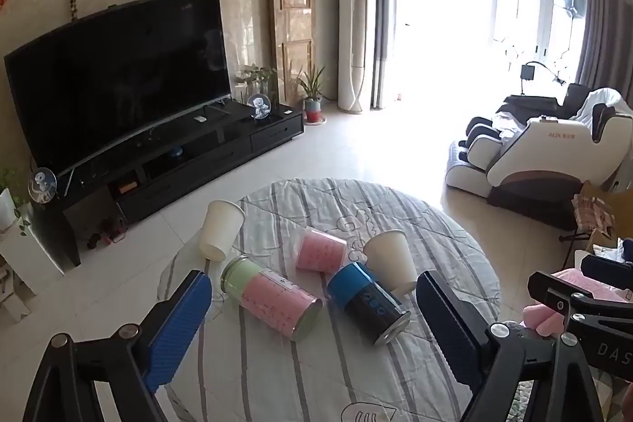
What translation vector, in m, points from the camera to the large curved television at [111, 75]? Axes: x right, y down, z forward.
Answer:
-1.149, -0.691, 1.174
